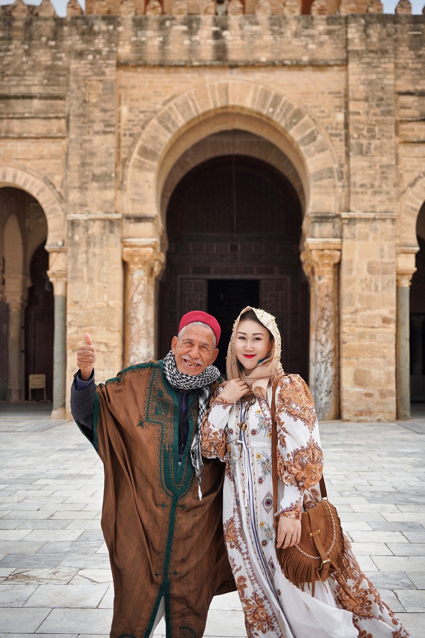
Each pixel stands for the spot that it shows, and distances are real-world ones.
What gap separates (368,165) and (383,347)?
328cm

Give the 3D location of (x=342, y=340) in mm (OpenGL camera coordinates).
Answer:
(2313, -388, -9258)

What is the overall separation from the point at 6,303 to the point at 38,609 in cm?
1179

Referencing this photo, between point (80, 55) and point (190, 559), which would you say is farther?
point (80, 55)

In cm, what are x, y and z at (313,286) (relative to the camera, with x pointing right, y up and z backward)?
(191, 62, -984)

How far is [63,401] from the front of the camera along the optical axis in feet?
32.0

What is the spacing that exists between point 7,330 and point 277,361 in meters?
12.7

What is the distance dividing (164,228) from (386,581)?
27.9ft

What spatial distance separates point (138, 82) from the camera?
9.64 metres

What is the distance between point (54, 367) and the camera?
9727mm

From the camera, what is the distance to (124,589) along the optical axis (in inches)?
82.7

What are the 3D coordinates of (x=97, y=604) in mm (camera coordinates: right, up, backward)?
(-587, -1453, -2652)

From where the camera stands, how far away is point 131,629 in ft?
6.77

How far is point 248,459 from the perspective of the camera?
214 cm

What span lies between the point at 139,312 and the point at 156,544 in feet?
24.5

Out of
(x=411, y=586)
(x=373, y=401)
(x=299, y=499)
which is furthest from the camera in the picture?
(x=373, y=401)

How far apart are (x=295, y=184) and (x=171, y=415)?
395 inches

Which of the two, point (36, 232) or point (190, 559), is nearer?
point (190, 559)

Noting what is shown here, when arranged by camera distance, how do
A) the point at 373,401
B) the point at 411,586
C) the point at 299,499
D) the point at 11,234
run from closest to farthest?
the point at 299,499 → the point at 411,586 → the point at 373,401 → the point at 11,234

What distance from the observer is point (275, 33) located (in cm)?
959

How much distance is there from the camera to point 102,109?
9.54m

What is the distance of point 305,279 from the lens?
42.0 feet

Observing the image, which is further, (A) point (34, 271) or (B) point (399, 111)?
(A) point (34, 271)
